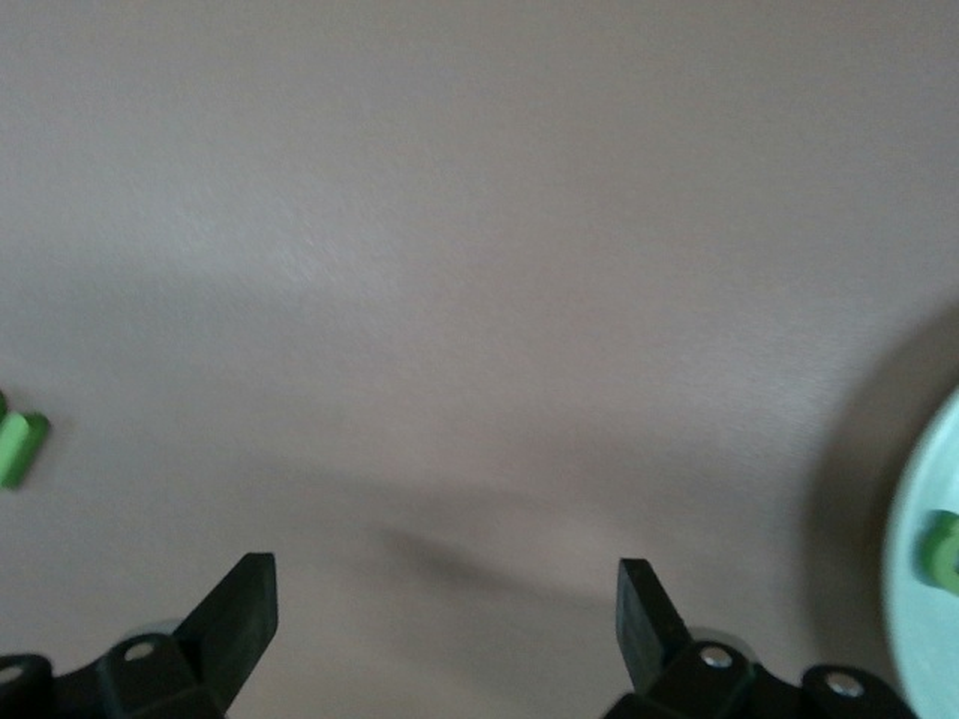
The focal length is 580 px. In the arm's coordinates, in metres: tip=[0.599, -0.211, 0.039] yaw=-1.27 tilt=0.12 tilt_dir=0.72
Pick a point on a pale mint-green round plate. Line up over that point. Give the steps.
Pale mint-green round plate: at (920, 607)
Going straight down, the gripper lands at: (462, 540)
Gap right in the image ≈ 0.154 m
Gap up in the image ≈ -0.022 m
Image right, in the arm's axes = (cos(yaw), sin(yaw)) = (cos(-1.27), sin(-1.27)) = (0.296, -0.955)
Image up, in the arm's axes = (-sin(yaw), cos(yaw)) = (0.955, 0.296)
Move = gap right × image right + gap up × image up = 0.154 × (0.296, -0.955) + (-0.022) × (0.955, 0.296) = (0.025, -0.154) m
Goal = tip + move = (0.599, -0.211) + (0.025, -0.154) = (0.624, -0.365) m
Length of the move = √(0.025² + (-0.154)²) = 0.156 m
Lined up before the move (within 0.02 m)? 0.156 ≥ 0.02, so no
